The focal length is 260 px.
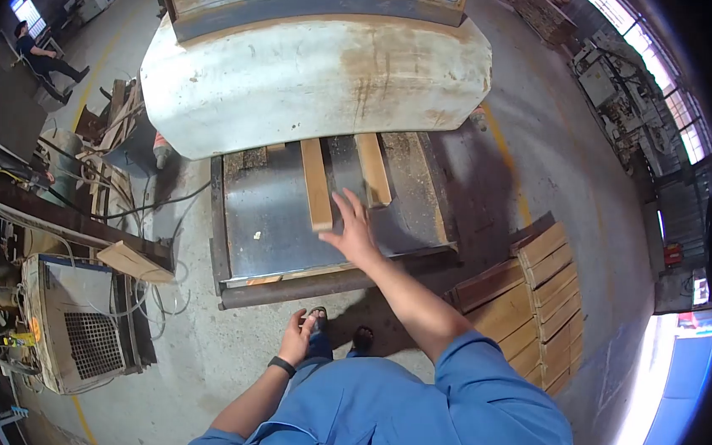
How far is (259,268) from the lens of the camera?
2.063 ft

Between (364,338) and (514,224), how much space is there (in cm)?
146.5

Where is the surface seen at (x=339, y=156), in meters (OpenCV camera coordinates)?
(-0.047, -0.192, 0.739)

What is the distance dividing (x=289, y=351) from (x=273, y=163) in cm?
50.1

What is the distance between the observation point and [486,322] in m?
1.195

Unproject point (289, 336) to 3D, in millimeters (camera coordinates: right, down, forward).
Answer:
(-144, 250, 519)

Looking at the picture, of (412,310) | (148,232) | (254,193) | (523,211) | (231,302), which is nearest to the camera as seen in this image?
(412,310)

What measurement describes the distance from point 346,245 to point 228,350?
1293mm

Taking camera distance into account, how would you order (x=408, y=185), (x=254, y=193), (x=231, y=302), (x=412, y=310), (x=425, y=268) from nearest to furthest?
(x=412, y=310) < (x=231, y=302) < (x=254, y=193) < (x=408, y=185) < (x=425, y=268)

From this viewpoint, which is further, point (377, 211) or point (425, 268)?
point (425, 268)

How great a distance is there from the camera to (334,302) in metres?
1.416

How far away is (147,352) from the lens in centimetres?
112.4

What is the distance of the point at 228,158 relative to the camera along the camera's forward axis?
68.2 centimetres

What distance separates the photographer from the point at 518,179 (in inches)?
75.69

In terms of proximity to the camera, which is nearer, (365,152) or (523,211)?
(365,152)

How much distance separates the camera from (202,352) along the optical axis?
1.246 m

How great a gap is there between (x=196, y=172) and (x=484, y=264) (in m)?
2.101

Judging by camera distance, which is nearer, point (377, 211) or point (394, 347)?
point (377, 211)

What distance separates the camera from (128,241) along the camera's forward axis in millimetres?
862

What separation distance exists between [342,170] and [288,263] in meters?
0.303

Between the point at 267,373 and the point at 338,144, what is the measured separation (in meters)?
0.637

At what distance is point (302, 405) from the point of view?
0.269 meters

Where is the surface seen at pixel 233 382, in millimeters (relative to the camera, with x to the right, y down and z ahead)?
(-721, 958, 1212)
